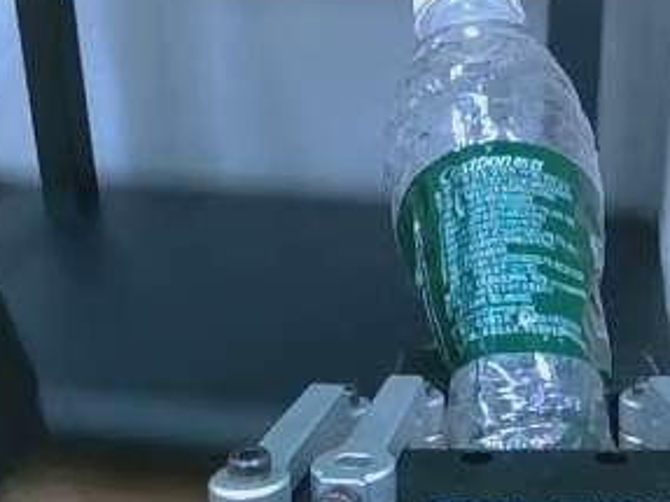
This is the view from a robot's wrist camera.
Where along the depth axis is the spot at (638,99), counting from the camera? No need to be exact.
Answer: Approximately 851 mm
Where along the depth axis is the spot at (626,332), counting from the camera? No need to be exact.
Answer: Approximately 720 mm
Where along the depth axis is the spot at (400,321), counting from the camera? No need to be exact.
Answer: Approximately 776 mm
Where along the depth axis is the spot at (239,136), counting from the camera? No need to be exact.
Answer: Approximately 1071 mm
